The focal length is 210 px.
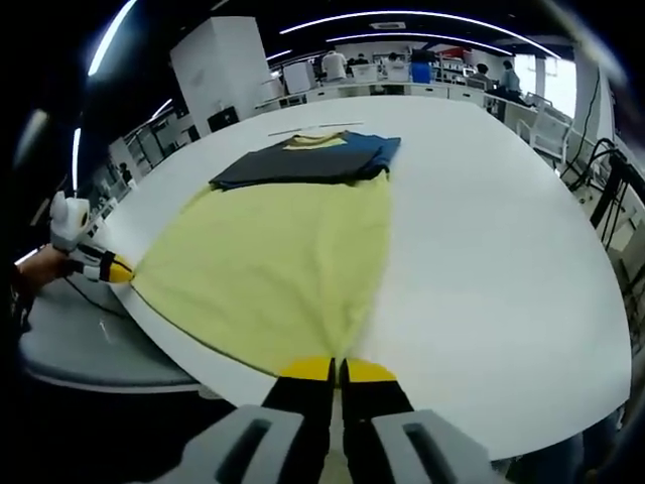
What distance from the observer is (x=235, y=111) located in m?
2.09

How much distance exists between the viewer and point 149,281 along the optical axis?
19.7cm

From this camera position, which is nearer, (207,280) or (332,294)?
(332,294)

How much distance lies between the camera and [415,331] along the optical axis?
0.13 m

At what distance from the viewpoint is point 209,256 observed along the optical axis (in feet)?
0.66

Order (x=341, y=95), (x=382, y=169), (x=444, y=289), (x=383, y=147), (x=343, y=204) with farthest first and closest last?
(x=341, y=95), (x=383, y=147), (x=382, y=169), (x=343, y=204), (x=444, y=289)

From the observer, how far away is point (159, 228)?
0.32 metres

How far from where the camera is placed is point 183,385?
126mm

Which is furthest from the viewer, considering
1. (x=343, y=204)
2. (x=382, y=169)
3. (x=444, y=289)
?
(x=382, y=169)

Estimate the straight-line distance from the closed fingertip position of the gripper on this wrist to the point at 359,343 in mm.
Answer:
7

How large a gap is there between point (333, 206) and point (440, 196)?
0.392ft

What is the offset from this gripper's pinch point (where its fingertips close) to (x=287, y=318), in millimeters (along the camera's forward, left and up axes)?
(14, 42, 12)

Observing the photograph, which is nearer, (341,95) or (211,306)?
(211,306)

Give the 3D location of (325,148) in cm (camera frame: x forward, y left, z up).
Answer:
(32.9, 1.2, 18.4)

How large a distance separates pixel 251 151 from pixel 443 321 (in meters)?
0.53

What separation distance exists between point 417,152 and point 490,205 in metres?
0.15

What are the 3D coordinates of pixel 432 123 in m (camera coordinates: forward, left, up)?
(0.390, -0.239, 0.316)

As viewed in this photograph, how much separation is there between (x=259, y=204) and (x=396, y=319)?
198 millimetres

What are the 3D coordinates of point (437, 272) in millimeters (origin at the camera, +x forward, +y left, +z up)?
(151, -83, -13)

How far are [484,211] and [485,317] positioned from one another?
120 millimetres

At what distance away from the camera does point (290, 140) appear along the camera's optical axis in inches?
15.79

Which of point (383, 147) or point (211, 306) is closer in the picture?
point (211, 306)

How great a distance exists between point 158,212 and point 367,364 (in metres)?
0.55

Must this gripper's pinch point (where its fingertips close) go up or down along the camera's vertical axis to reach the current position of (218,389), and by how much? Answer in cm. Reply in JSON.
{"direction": "down", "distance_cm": 4.8}

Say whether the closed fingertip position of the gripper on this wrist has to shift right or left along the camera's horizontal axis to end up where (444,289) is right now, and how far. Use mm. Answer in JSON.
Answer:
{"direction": "right", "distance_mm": 73}

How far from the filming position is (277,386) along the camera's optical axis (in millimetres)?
76

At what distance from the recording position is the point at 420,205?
7.95 inches
